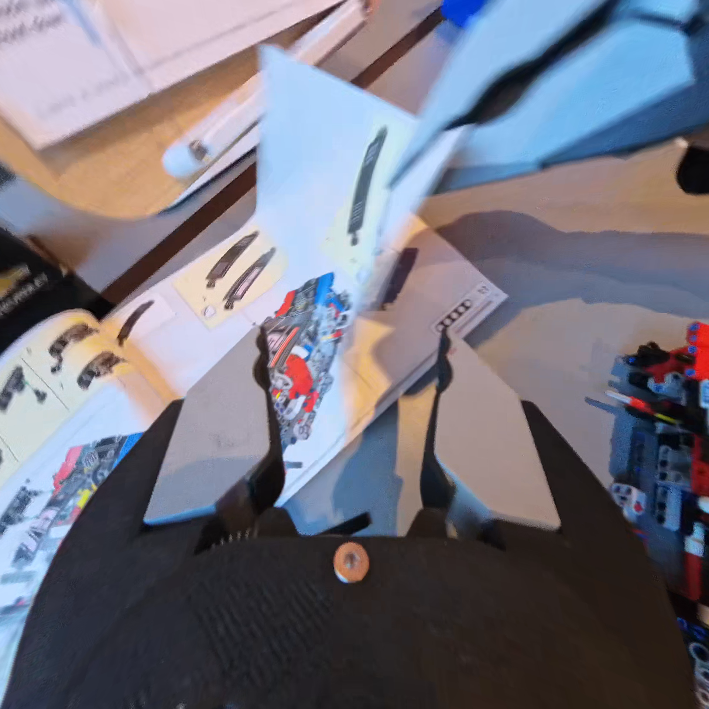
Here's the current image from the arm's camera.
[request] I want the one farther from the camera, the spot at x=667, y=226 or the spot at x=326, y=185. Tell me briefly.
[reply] It's the spot at x=667, y=226.
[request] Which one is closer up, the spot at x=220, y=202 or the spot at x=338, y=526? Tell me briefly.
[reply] The spot at x=338, y=526 is closer.
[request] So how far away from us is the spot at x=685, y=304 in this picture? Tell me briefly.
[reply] 239 mm from the camera.
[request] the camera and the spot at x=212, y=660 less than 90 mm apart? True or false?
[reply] True
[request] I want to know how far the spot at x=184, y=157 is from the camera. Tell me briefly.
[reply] Its depth is about 183 mm.
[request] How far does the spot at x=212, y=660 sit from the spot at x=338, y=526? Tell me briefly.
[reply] About 163 mm.
